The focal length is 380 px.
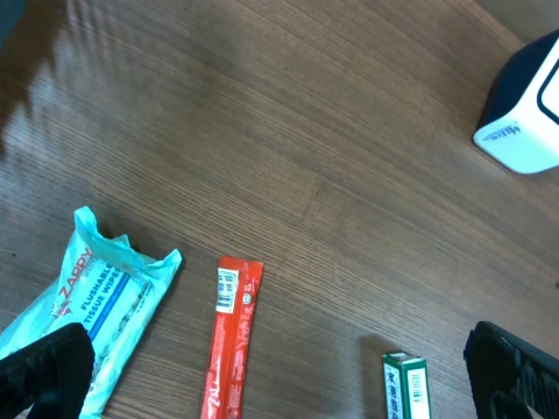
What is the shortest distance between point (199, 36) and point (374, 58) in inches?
6.67

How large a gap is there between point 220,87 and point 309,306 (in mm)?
199

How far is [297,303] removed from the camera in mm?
318

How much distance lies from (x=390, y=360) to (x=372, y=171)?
170mm

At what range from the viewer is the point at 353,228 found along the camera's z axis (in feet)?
1.125

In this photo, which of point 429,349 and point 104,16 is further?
point 429,349

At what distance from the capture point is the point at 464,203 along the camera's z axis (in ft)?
1.275

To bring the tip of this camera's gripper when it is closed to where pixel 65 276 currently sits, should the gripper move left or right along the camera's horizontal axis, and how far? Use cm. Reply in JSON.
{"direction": "left", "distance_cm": 13.3}

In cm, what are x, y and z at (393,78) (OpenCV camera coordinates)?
(11.3, -13.1, 37.5)

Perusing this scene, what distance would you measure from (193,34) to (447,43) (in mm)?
270

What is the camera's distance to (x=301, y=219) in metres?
0.327

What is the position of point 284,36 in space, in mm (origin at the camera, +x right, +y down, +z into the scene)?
(5, -156, 341)

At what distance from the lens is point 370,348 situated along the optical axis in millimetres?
337

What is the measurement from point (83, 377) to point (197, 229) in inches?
8.17

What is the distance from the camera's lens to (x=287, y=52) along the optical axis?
33.9 centimetres

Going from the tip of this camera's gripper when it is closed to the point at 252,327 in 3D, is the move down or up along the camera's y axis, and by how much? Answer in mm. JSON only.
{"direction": "down", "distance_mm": 61}

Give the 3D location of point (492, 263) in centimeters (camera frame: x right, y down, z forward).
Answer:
(22.3, 5.7, 39.3)

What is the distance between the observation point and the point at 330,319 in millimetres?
326

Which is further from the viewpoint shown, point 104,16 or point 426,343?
point 426,343

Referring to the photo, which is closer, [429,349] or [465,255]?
[429,349]

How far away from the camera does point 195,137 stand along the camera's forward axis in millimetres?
304

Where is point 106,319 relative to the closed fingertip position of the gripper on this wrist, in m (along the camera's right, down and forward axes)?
(-0.111, 0.037, 0.147)

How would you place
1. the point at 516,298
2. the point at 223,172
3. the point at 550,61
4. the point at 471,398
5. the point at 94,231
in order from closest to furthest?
the point at 94,231
the point at 223,172
the point at 550,61
the point at 471,398
the point at 516,298

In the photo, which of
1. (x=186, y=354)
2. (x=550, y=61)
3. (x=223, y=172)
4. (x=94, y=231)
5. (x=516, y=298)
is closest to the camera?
(x=94, y=231)

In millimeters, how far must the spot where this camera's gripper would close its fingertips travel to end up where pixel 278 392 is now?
239

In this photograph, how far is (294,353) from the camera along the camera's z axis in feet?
1.026

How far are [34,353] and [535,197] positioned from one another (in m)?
0.488
